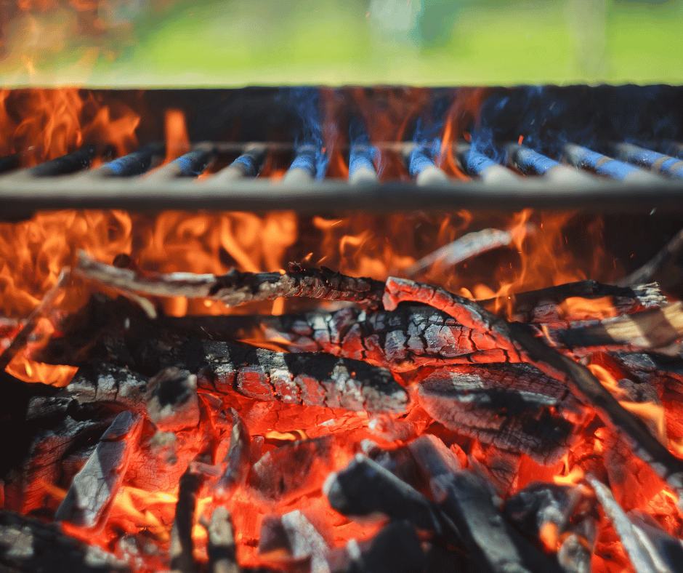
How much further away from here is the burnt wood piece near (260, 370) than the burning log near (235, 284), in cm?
About 5.6 centimeters
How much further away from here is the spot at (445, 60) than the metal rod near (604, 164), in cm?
About 13.6 centimeters
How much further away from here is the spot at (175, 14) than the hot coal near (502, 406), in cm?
About 11.5 centimeters
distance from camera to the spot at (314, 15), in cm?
About 40.5 centimeters
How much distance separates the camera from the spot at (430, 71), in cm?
About 39.9 centimeters
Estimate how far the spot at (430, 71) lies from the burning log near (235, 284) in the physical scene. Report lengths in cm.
About 29.7 centimeters
